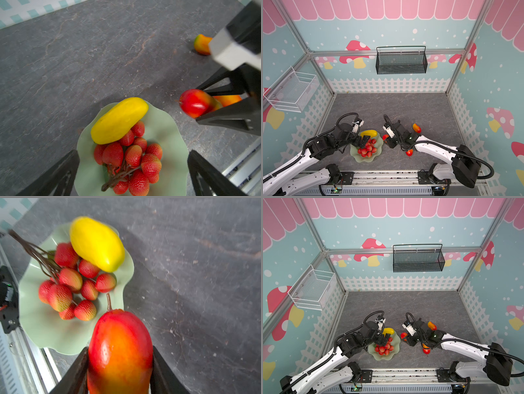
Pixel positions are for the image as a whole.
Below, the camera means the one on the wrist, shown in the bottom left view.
Distance of the bowl located at (41, 320) from the lens? No need to be exact.
Answer: approximately 195 millimetres
How far is pixel (147, 377) from where the picture was taken? No need to be exact.
Answer: approximately 76 millimetres
Depth estimate for pixel (50, 246), please. No need to be exact.
Answer: approximately 215 millimetres
Is the distance from the camera to pixel (230, 336) smaller than the distance from the camera to pixel (39, 271)? Yes or no?
Answer: yes
Which is at less depth: pixel (9, 326) or pixel (235, 298)?
Answer: pixel (235, 298)
